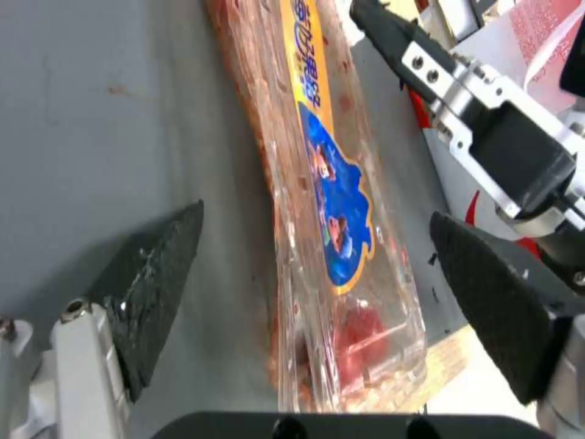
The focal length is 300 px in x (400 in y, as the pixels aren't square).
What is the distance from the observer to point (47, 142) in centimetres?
9.6

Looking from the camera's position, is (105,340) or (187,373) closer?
(105,340)

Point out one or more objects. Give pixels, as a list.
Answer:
- tray (329, 244)

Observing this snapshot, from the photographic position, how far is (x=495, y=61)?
0.35 meters

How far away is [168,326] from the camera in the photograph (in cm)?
9.4

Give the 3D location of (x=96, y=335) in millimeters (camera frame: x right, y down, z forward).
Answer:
(-43, 19, 65)

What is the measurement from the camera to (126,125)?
117mm

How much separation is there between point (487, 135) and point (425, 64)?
4.4 cm

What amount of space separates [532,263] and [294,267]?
0.248 ft

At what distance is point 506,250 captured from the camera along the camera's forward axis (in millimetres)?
92

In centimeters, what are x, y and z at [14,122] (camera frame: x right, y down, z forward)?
(-8.6, -2.3, 9.1)

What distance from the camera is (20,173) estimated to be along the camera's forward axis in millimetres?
89

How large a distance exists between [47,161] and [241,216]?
0.246ft

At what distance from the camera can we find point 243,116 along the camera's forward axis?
16.5cm

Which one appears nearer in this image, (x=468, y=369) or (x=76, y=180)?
(x=76, y=180)

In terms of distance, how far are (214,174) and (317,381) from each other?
0.08 meters

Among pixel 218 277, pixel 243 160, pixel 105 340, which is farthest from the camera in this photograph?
pixel 243 160

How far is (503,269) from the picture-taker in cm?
8.8
